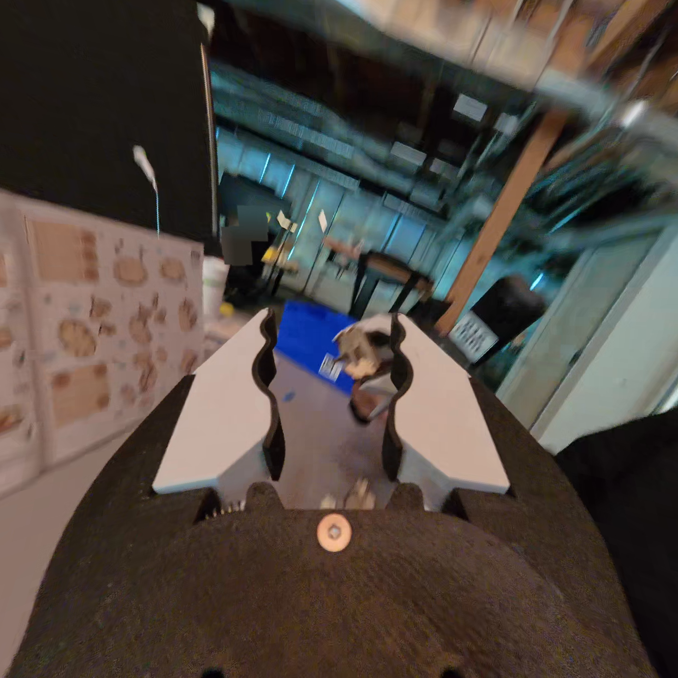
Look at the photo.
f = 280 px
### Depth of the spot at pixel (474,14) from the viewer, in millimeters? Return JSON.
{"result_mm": 1980}

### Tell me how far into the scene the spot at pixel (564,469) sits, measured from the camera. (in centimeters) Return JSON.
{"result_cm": 34.2}

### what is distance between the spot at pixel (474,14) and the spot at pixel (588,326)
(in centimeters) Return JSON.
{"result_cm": 280.9}

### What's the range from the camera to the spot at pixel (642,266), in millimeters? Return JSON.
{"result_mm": 2496}

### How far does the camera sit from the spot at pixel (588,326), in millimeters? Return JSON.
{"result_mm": 2883}

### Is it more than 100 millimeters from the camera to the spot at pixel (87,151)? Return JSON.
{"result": true}

